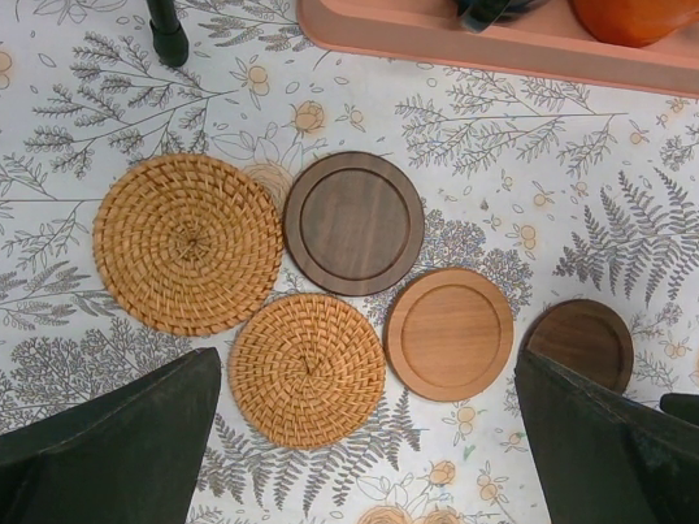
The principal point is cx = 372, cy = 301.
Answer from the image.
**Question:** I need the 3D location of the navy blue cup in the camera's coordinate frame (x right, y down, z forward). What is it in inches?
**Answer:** 2.1, -5.6, 9.6

